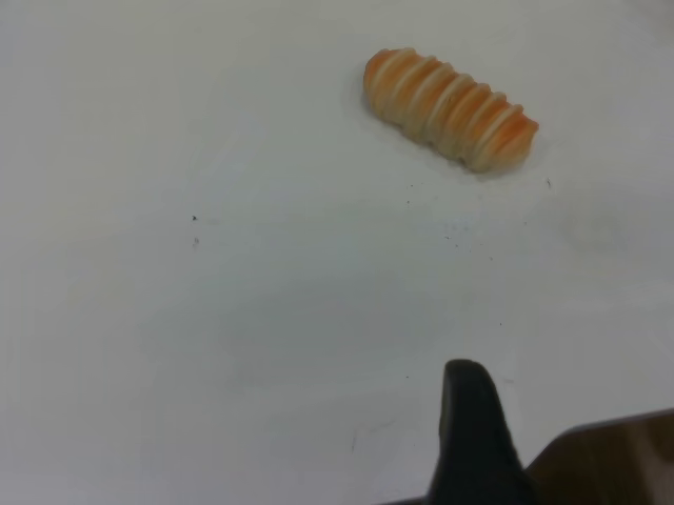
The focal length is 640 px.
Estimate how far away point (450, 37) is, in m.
0.565
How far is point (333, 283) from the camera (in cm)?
46.3
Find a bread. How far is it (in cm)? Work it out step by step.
Location: (445, 110)
Edges: (367, 66), (527, 155)
Apparent size = sqrt((527 - 367)**2 + (155 - 66)**2) = 183 px
True size ~ 14.4 cm
Depth = focal length * true size / apparent size = 640 * 14.4 / 183 = 50.4 cm
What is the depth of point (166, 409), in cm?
42.7
